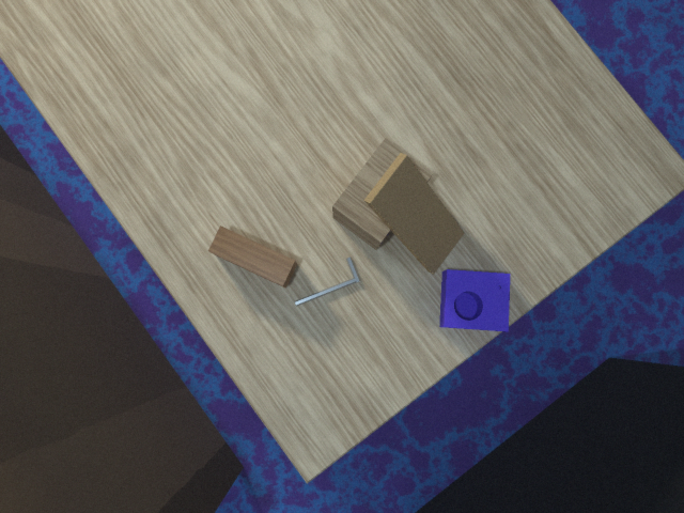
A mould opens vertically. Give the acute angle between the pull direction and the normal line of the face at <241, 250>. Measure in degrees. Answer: ~0 deg
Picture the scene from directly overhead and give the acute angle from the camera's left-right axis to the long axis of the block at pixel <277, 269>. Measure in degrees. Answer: ~25 deg
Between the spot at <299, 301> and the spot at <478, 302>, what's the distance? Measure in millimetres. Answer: ~211 mm
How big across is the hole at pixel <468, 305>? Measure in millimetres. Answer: ~33 mm
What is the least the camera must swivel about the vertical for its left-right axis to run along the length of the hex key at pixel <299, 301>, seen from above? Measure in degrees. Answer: ~22 deg
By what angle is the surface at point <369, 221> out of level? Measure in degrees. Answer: ~0 deg
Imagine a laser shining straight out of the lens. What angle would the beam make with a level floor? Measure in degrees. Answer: ~83 deg
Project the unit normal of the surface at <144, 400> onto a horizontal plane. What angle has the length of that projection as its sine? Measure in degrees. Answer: ~90 deg
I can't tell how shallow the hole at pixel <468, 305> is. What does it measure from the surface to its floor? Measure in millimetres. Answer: ~28 mm
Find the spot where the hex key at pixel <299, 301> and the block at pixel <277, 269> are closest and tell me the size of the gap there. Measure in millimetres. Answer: ~19 mm
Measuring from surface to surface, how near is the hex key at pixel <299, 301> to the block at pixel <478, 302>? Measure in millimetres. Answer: ~97 mm
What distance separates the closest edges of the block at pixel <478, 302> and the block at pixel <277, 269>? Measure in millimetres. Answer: ~174 mm
